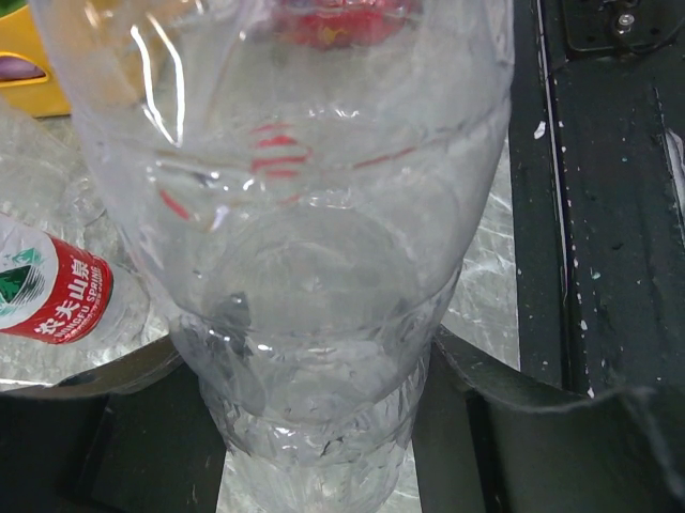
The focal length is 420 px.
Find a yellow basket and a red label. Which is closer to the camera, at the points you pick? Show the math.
Yellow basket: at (39, 96), depth ≈ 37.7 cm
Red label: at (72, 310), depth ≈ 24.7 cm
Compare the depths: 24.7 < 37.7
Answer: red label
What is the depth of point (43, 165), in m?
0.402
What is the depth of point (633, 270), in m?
0.247
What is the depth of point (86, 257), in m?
0.263
